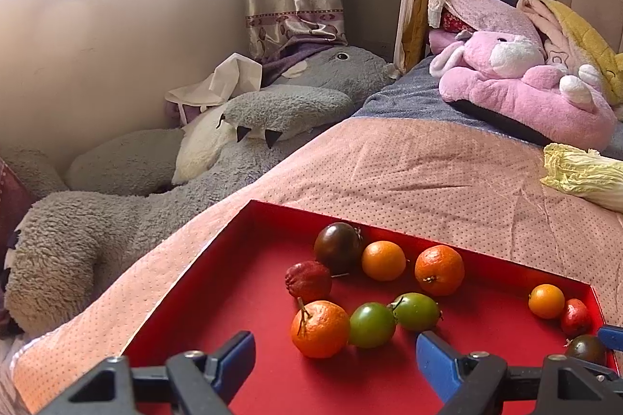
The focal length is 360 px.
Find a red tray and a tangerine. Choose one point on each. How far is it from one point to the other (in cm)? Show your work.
Red tray: at (230, 290), depth ≈ 27.1 cm
Tangerine: at (438, 270), depth ≈ 26.6 cm
Offset across the image ≈ 16.2 cm
Depth offset = 27.1 - 26.6 = 0.5 cm
Total distance = √(offset across the image² + depth offset²) = √(16.2² + 0.5²) = 16.2 cm
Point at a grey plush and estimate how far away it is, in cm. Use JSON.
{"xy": [135, 163], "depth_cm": 82.2}
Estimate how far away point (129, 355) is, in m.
0.187
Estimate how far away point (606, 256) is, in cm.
33.9
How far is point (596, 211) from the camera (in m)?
0.395
